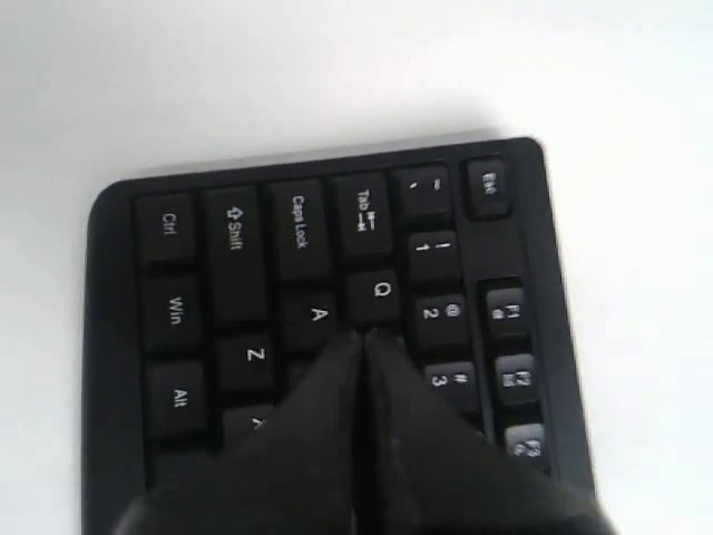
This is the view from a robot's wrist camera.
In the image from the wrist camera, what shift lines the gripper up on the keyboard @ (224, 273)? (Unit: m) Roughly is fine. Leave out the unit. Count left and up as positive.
[+0.04, +0.01]
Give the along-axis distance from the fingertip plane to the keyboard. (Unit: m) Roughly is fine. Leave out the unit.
0.04
